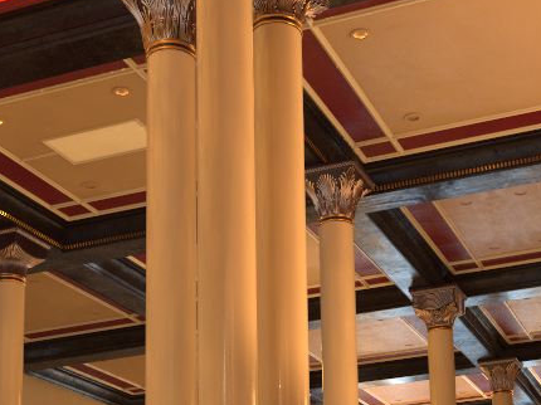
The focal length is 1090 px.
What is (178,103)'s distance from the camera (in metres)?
8.18

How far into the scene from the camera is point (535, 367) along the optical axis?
65.5ft

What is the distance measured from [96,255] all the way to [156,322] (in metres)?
6.17

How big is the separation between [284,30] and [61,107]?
3579 millimetres

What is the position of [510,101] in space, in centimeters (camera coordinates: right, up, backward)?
(229, 96, -1087)

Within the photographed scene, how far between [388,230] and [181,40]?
17.6 feet

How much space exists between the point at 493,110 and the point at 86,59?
394cm

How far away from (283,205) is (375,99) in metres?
3.59

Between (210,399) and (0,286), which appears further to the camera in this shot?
(0,286)

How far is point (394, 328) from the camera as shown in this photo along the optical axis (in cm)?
1756

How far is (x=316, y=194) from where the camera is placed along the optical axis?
37.3 feet

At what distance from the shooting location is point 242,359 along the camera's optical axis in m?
6.32

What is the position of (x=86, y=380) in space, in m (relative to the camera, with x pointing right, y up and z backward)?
(-3.30, -3.17, -19.84)

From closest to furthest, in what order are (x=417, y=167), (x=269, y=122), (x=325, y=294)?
(x=269, y=122) < (x=325, y=294) < (x=417, y=167)

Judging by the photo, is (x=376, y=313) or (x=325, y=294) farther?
(x=376, y=313)

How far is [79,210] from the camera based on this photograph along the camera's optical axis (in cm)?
1312

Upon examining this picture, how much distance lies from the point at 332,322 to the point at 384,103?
213 centimetres

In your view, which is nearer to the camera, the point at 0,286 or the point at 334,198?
the point at 334,198

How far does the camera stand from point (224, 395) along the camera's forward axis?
6.21 metres

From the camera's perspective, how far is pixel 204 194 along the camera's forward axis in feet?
22.2

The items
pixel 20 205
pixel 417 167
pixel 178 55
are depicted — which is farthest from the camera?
pixel 20 205

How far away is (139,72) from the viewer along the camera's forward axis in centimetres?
1032

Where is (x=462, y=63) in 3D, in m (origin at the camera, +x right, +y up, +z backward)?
(1.70, 1.21, -10.25)
